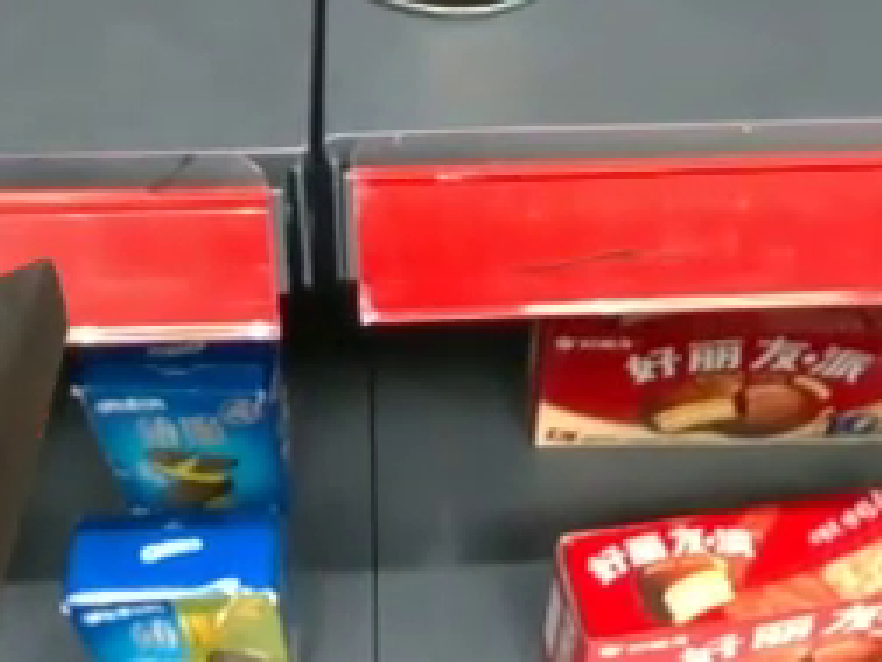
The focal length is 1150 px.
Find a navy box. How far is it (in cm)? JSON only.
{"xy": [180, 397], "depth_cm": 59.7}
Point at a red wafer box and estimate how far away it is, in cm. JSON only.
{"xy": [764, 604], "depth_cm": 54.2}
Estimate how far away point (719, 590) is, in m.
0.547
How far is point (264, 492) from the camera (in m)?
0.671
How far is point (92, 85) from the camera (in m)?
0.305
